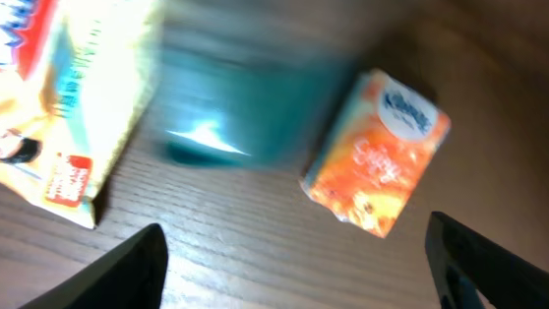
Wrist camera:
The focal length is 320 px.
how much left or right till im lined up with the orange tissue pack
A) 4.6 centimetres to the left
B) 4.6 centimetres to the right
B
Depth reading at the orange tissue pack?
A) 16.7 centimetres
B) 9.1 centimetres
A
